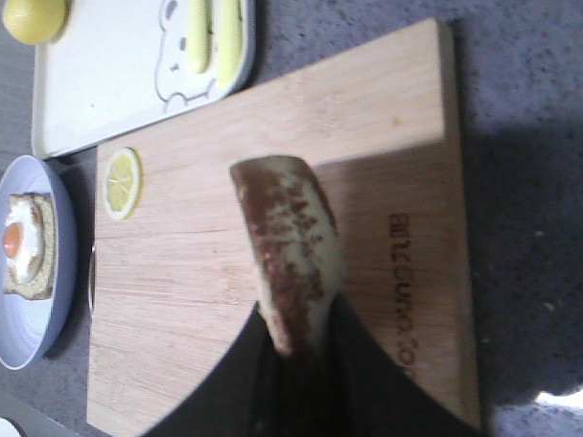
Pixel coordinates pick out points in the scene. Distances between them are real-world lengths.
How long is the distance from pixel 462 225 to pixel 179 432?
16.4 cm

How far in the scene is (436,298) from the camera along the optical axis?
0.199 metres

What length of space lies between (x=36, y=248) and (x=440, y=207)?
1.366 ft

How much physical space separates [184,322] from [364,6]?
22.4 centimetres

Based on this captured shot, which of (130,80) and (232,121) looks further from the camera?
(130,80)

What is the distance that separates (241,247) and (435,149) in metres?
0.132

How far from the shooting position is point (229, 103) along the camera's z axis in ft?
0.988

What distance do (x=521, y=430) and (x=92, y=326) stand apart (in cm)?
33.7

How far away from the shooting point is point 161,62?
38.7 cm

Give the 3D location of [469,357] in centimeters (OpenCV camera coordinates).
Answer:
(7.2, 5.7, 19.6)

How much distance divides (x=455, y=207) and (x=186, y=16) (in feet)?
0.891

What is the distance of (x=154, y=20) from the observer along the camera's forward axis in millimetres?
399

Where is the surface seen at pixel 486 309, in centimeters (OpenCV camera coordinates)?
(8.1, 3.8, 19.9)

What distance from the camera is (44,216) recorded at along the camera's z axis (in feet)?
1.549

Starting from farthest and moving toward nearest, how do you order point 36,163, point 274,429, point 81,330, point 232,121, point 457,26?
1. point 36,163
2. point 81,330
3. point 232,121
4. point 457,26
5. point 274,429

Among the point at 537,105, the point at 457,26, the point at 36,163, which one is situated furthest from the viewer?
the point at 36,163

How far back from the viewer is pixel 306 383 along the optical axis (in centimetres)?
9.3

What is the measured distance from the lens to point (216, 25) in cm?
33.7

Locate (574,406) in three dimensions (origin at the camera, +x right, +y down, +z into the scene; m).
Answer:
(0.104, 0.069, 0.176)

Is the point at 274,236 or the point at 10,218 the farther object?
the point at 10,218

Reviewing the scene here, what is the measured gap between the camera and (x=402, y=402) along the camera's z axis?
7.1 cm

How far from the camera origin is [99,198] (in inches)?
16.36

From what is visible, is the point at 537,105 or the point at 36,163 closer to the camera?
the point at 537,105
